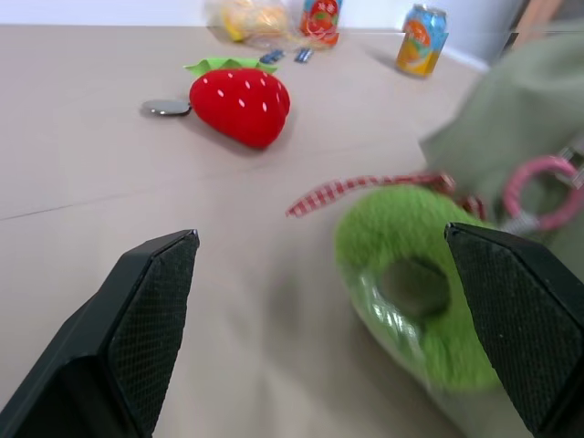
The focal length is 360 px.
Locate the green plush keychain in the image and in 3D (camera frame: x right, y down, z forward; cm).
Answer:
(388, 231), at (3.5, 0.5, 13.2)

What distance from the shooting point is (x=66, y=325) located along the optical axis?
62mm

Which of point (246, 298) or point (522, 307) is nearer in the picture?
point (522, 307)

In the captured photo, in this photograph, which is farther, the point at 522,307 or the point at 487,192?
the point at 487,192

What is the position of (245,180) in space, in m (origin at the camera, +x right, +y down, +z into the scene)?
(-0.037, -0.029, 0.286)

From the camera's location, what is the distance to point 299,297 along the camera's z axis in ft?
0.679

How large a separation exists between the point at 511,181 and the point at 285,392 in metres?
0.131

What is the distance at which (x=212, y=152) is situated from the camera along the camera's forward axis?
0.307 metres

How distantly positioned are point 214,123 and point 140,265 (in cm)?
25.6

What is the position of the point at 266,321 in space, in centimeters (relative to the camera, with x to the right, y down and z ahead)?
(-1.4, 5.6, 19.1)

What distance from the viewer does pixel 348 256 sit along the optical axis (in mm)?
144

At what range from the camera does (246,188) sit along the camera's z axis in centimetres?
27.8

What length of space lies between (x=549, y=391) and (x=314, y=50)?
0.612 meters

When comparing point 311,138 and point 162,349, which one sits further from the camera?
point 311,138

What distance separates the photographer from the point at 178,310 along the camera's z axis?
8.6cm

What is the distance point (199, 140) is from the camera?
0.319 metres

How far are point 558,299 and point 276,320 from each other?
0.148 meters

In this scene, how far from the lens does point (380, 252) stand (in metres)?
0.137
